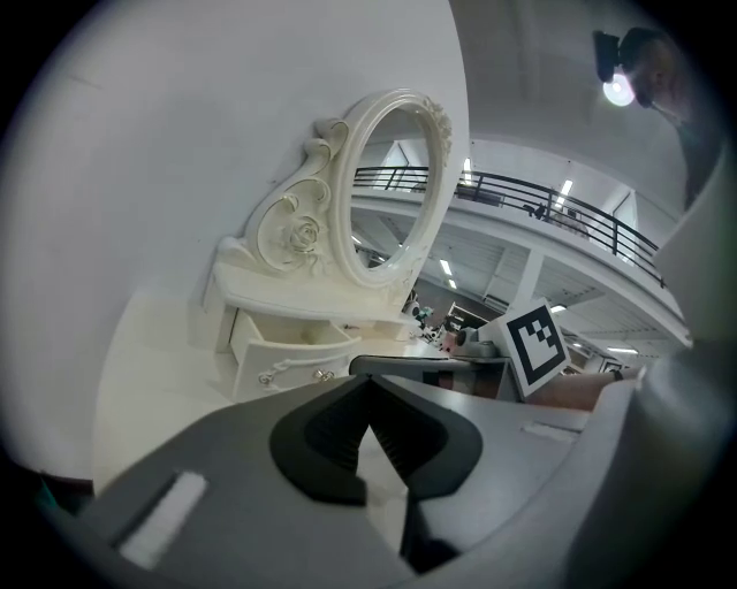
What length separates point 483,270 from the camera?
12.476 ft

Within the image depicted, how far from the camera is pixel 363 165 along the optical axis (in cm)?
405.5

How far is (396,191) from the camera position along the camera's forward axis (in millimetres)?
3340

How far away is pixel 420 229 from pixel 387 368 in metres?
0.680

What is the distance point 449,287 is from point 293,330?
5.614m

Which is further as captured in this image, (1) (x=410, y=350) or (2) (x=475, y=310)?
(2) (x=475, y=310)

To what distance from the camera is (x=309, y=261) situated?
35.0cm

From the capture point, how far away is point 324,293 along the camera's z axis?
417mm

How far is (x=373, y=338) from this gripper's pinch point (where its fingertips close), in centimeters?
47.1

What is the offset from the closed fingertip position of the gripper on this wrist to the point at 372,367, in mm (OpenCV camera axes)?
(-3, 12, 37)

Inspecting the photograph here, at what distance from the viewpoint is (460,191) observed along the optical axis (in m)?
2.821

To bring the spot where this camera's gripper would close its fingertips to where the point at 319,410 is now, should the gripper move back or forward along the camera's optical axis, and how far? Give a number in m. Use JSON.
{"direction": "back", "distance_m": 0.046}

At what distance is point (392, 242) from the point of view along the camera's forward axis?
4433mm

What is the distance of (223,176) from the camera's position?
0.193 m

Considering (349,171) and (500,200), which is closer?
(349,171)

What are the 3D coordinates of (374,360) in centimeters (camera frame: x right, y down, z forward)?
(0.7, 5.9, 14.7)

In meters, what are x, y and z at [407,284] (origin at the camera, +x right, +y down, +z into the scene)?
(0.180, -0.043, 0.770)

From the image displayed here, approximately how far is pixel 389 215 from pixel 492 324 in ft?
12.804

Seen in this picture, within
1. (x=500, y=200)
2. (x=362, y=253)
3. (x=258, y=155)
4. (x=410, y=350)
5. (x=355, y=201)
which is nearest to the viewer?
(x=258, y=155)

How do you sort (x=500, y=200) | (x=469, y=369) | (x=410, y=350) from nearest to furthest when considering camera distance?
(x=469, y=369) → (x=410, y=350) → (x=500, y=200)

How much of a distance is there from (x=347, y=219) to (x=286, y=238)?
139mm

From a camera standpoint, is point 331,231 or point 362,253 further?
point 362,253

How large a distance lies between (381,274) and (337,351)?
1.340ft

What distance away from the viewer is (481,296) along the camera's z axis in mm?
4708

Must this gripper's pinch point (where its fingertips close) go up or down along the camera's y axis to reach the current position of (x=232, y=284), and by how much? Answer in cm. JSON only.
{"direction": "up", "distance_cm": 6.5}

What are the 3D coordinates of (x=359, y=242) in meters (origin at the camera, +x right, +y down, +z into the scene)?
(-0.218, -1.538, 4.983)

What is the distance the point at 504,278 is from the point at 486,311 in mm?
1650
